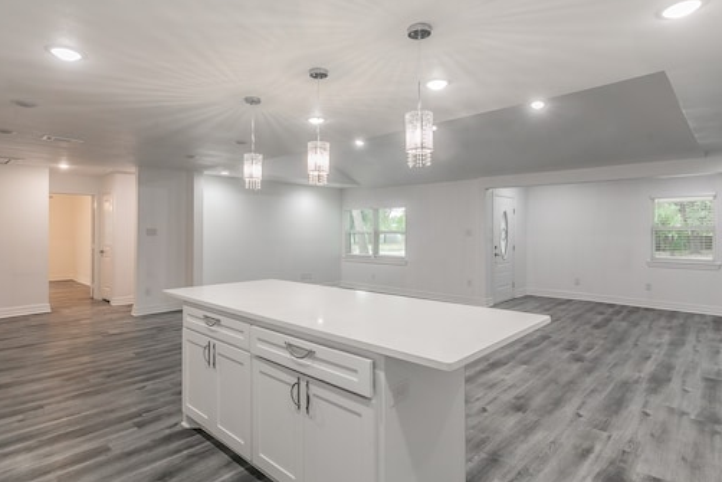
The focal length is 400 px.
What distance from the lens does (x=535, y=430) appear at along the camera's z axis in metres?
2.87

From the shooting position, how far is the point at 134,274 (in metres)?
6.88

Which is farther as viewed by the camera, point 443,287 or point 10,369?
point 443,287

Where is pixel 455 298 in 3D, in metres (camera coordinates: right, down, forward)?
(1.79, 1.09, 7.77)

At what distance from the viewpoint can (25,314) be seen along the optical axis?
6.41 meters

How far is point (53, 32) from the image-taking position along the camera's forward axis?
2.06 meters

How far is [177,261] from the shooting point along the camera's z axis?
699cm

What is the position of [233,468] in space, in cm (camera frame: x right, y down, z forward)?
(-76, 135, 241)

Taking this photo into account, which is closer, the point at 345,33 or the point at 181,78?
the point at 345,33

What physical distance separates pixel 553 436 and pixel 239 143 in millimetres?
4229

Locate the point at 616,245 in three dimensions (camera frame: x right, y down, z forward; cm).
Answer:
(467, 7, 747)

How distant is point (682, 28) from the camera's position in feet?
6.87

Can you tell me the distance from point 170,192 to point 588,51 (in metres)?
6.44

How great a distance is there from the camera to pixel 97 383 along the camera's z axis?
11.9 ft

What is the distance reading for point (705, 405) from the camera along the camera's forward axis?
10.8 ft

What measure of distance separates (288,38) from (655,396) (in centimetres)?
396

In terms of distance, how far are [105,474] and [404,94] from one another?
10.4 ft

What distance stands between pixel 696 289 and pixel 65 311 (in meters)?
10.5

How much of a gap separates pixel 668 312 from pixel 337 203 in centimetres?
665

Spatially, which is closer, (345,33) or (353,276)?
(345,33)

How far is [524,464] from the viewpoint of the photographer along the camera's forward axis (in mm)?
2479

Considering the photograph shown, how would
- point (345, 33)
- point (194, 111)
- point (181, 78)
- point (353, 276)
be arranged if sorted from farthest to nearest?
point (353, 276) > point (194, 111) > point (181, 78) > point (345, 33)

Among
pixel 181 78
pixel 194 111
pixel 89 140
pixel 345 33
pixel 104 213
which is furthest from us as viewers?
pixel 104 213
